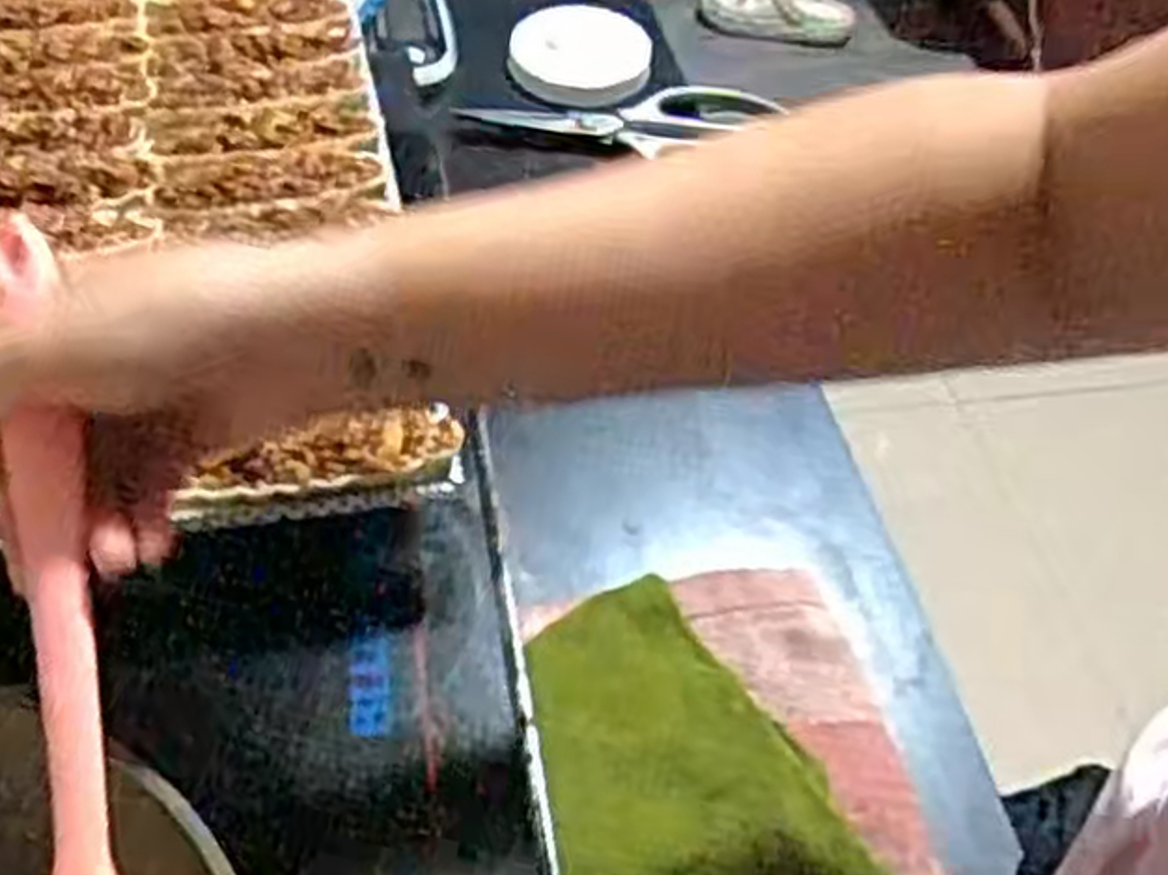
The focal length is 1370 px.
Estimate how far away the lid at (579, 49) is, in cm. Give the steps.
Edges: (506, 56), (653, 55)
True size: about 9.4 cm
Size in the image = sqrt((653 - 506)^2 + (56 - 55)^2) = 147 px
Distance from the camera = focal length * true size / size in the image = 1370 * 9.4 / 147 = 87.6 cm
